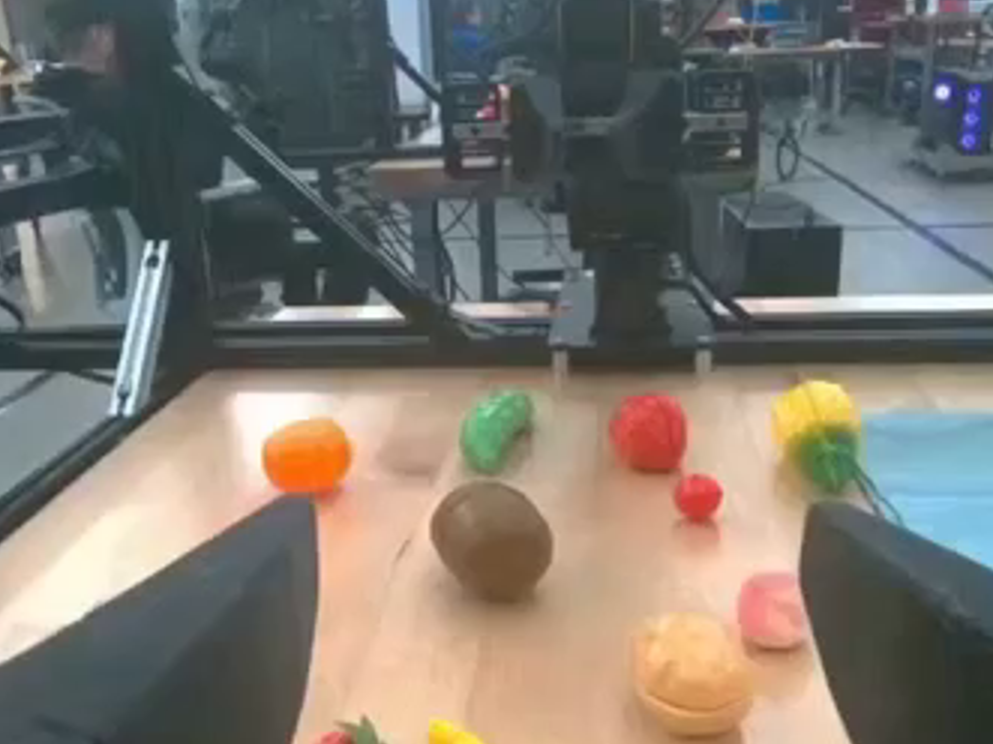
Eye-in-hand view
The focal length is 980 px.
If the gripper moves 520 mm in the direction it points, is it still short of the produce at (487, 544), or not?
Nope.

what sideways move puts the gripper in line with the produce at (487, 544), in millimetres? A rough figure will do.
left by 5

